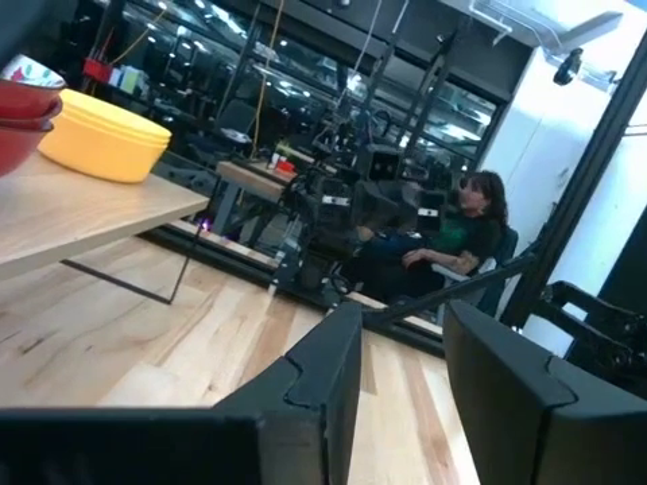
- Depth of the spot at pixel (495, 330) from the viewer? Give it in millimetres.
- 84 mm
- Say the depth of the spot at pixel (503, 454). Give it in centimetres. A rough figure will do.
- 7 cm
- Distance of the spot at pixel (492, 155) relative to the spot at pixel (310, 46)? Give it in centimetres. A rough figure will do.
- 220 cm
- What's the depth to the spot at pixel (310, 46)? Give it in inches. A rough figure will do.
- 174 in
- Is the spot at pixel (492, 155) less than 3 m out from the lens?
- no
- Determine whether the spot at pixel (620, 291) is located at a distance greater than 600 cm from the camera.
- no
